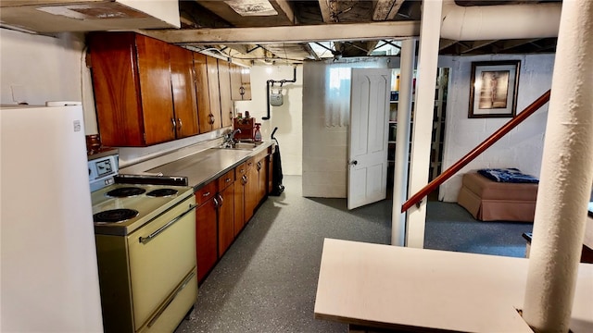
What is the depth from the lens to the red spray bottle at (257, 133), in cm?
486.3
